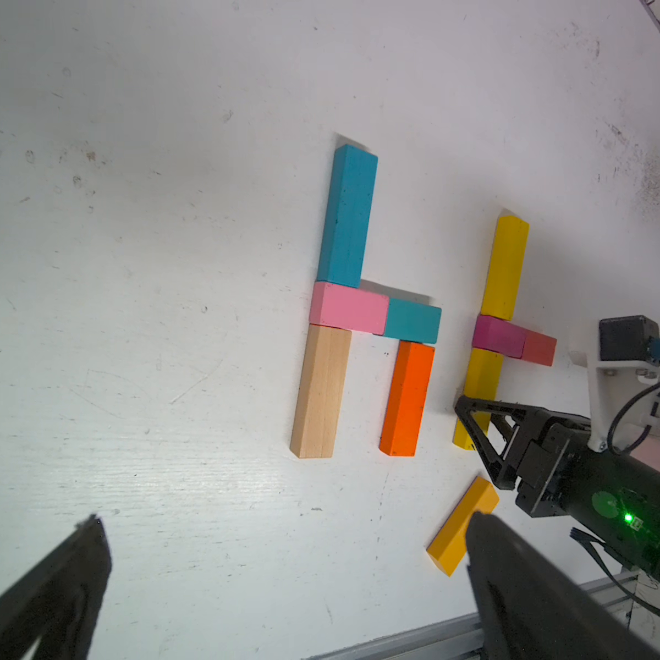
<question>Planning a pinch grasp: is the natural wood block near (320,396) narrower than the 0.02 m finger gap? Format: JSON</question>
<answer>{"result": false}</answer>
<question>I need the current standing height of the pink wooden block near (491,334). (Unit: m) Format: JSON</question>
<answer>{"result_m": 0.016}</answer>
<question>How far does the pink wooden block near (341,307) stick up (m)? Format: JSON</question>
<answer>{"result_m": 0.015}</answer>
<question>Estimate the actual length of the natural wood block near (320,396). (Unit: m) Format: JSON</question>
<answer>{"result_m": 0.089}</answer>
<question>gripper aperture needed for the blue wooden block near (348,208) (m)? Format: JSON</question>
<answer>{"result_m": 0.031}</answer>
